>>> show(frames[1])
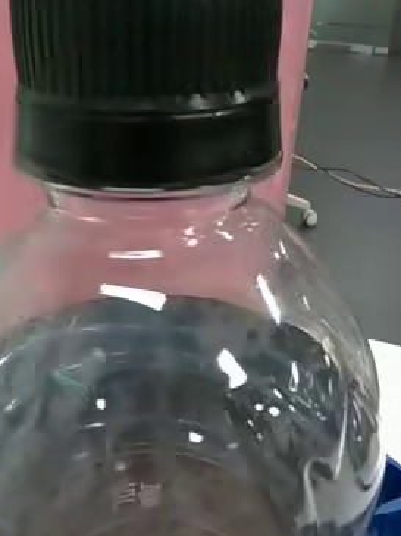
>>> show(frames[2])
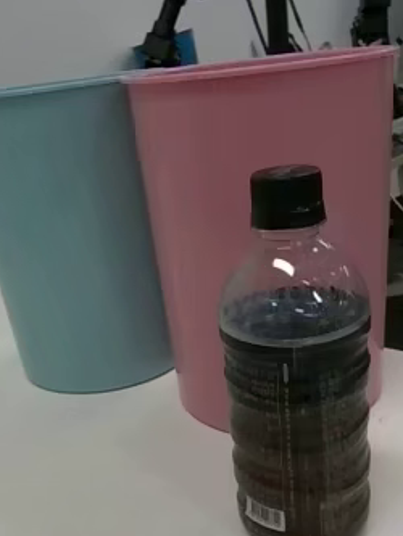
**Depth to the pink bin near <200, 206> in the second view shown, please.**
0.36 metres.

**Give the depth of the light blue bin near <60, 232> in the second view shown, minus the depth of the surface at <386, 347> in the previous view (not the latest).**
0.13 metres.

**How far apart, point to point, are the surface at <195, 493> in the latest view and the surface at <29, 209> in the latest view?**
0.22 metres.

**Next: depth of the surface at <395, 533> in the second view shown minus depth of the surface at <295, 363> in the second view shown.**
0.04 metres.

